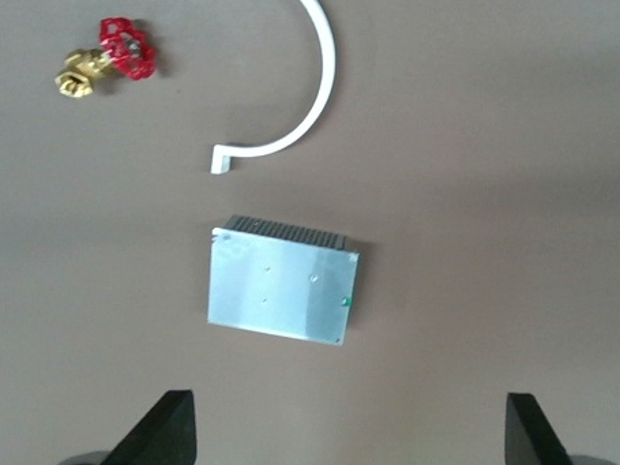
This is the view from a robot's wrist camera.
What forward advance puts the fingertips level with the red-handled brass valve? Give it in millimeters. Something like 258 mm.
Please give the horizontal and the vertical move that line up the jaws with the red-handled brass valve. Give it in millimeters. Go 190 mm to the left and 171 mm up.
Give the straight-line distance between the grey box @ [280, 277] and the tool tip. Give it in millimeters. Looks like 325 mm.
